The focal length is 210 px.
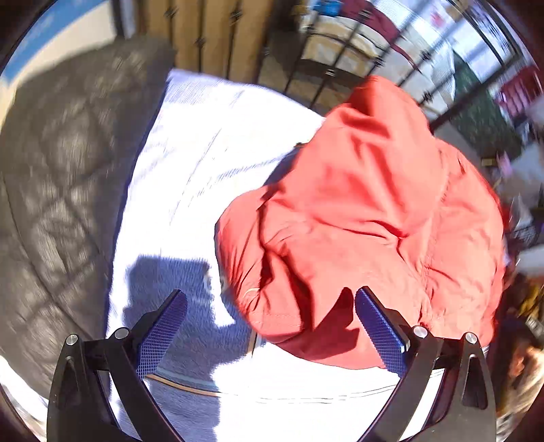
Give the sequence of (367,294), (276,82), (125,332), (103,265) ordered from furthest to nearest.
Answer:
(276,82) → (103,265) → (367,294) → (125,332)

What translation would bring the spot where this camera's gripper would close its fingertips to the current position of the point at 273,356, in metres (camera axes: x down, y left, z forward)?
(0.119, -0.003, 0.087)

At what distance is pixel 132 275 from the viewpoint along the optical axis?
20.3 centimetres

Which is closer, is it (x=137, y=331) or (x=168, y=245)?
(x=137, y=331)

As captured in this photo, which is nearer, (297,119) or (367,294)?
(367,294)

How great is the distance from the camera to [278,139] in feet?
0.939

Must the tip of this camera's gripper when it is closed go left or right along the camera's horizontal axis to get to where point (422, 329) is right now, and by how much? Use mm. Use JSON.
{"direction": "right", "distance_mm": 63}

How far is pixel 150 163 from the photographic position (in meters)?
0.236

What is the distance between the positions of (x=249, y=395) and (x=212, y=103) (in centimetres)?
41.0

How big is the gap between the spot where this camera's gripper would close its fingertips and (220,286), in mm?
116

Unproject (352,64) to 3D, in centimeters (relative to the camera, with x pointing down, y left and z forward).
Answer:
(-84.4, -41.4, 77.3)

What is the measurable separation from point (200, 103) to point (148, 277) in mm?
262

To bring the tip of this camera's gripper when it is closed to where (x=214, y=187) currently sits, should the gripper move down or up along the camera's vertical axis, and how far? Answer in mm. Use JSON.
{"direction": "up", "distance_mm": 85}

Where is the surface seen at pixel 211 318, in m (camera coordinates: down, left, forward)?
(0.101, 0.068, 0.214)

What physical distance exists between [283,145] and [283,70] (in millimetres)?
1148

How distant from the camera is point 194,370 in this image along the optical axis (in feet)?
0.625

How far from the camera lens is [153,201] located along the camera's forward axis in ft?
0.751

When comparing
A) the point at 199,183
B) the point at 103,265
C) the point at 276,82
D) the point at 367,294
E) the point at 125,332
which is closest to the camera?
the point at 125,332

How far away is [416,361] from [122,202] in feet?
1.004

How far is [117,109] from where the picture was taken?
5.81 inches

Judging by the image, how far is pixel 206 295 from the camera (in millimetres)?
220

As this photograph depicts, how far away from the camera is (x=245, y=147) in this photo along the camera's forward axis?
0.271 m

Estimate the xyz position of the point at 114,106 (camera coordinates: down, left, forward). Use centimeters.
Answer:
(-12.8, 16.4, 14.4)

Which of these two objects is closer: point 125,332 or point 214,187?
point 125,332

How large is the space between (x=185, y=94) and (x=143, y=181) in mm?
164

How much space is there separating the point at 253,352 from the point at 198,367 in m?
0.070

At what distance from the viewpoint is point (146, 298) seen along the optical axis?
0.201 metres
